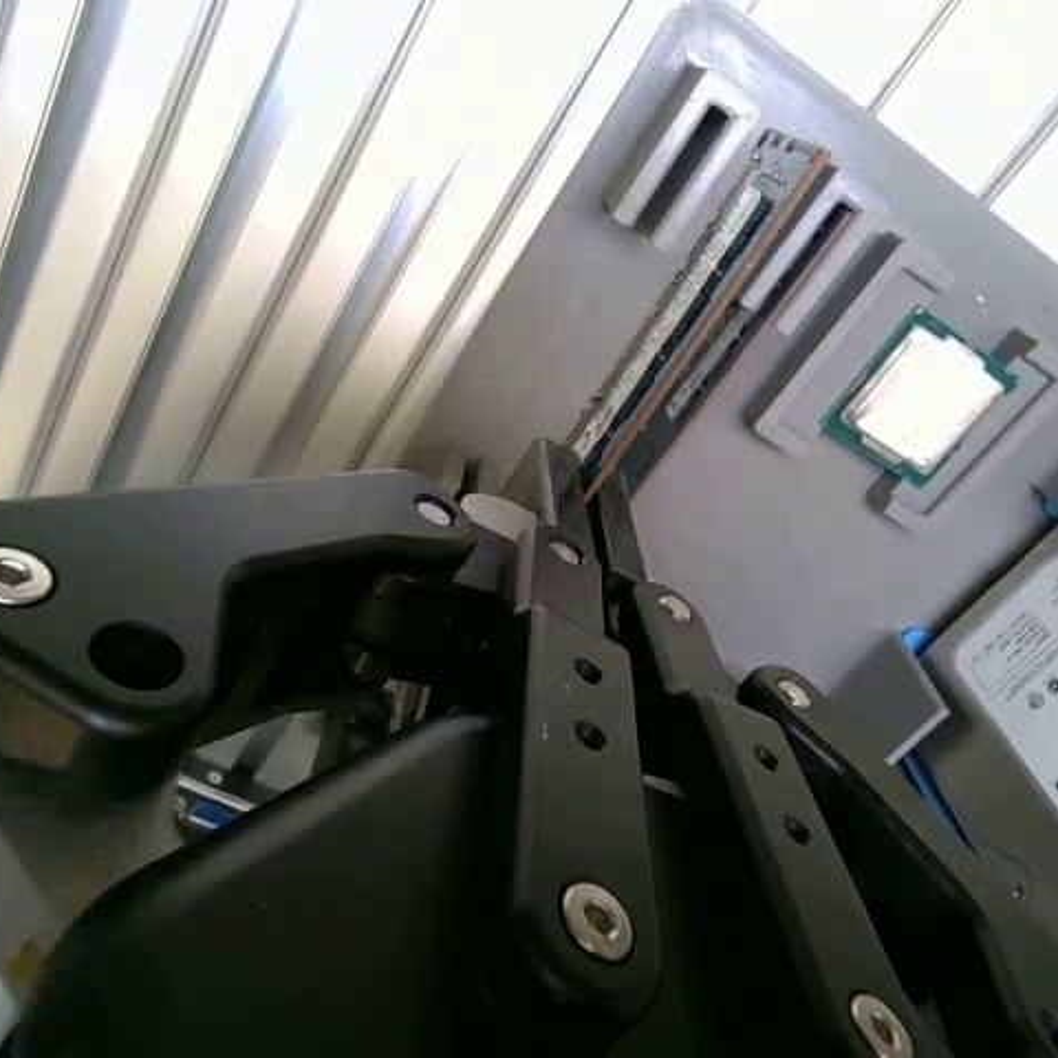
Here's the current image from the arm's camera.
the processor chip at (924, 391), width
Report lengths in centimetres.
3.6 centimetres

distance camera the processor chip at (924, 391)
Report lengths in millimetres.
223 millimetres

